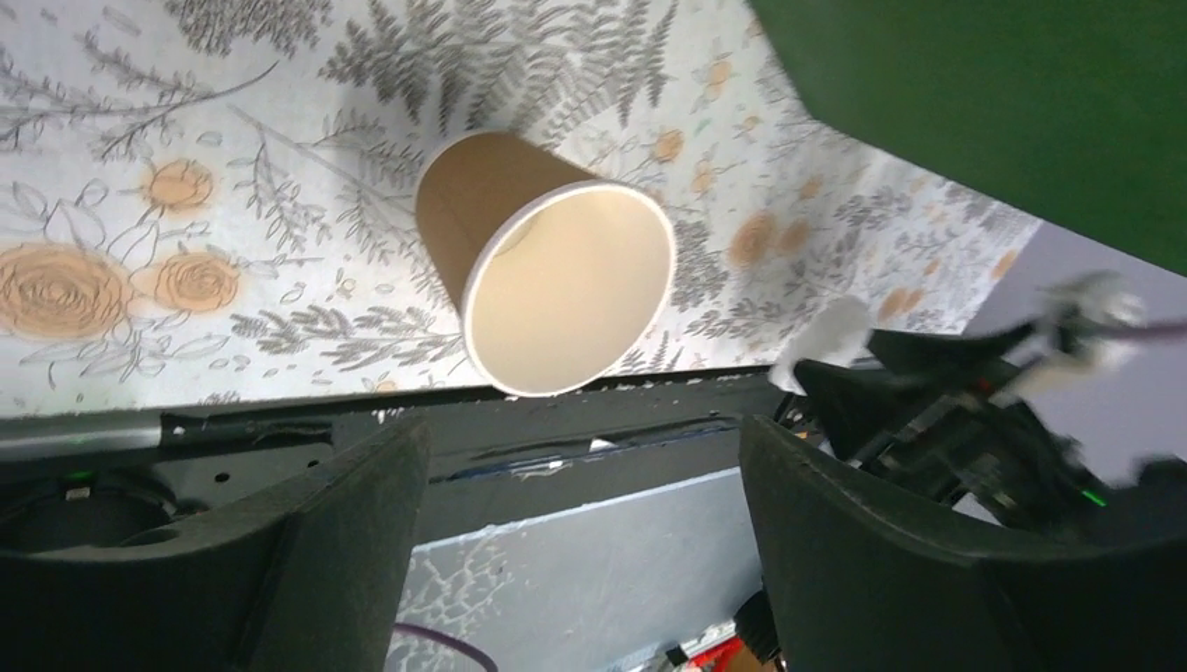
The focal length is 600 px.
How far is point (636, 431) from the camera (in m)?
0.467
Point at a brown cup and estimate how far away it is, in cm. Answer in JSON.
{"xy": [550, 241], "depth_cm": 28.2}
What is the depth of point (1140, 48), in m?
0.159
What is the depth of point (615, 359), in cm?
24.8
